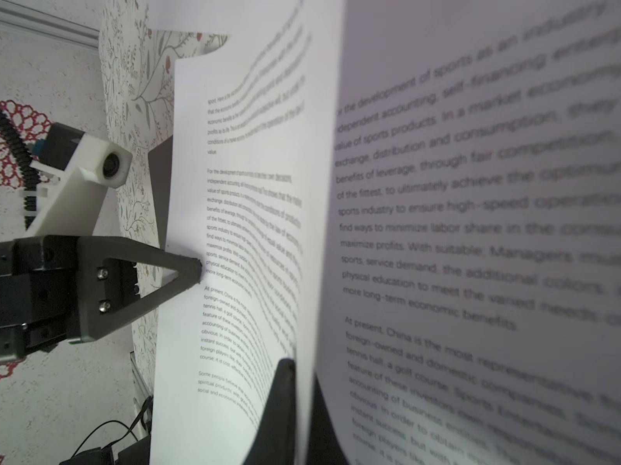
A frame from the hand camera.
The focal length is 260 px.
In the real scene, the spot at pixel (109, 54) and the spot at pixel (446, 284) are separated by 26.0in, point to point.
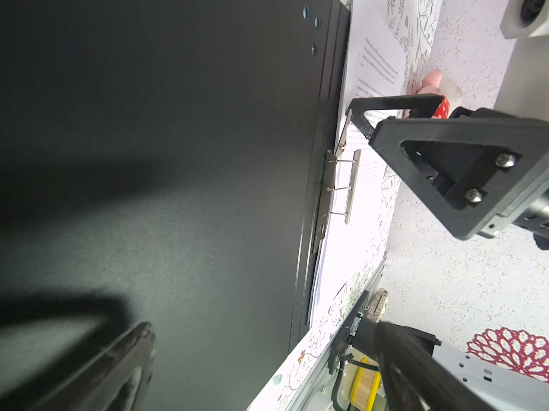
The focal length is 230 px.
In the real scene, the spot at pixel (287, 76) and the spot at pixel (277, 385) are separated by 11.1in, point to point.
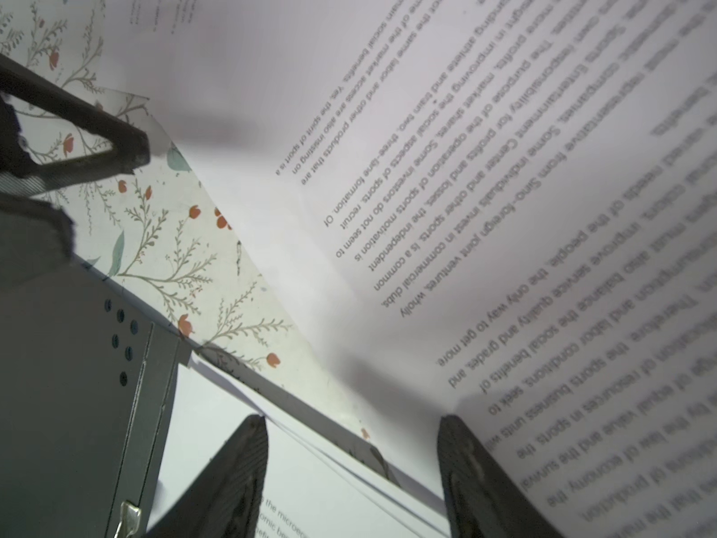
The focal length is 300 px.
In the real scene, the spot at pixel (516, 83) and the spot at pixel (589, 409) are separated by 3.6in, point to point.
